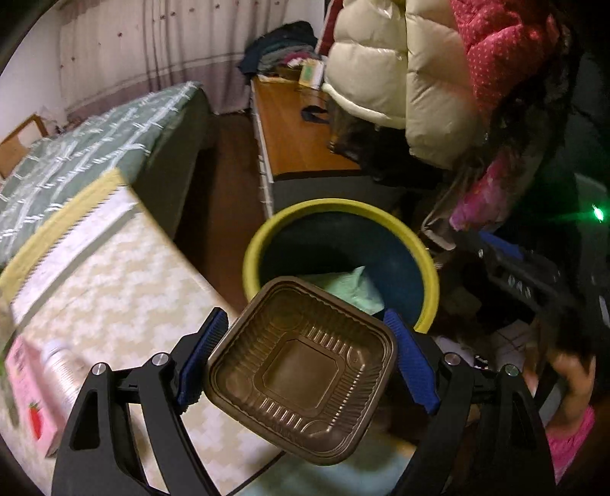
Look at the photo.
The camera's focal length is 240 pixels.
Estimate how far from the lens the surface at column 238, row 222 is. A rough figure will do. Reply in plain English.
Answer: 1.30 metres or so.
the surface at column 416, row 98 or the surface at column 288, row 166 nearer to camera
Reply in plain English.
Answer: The surface at column 416, row 98, by the look of it.
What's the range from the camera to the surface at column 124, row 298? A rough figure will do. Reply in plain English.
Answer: 0.17 metres from the camera.
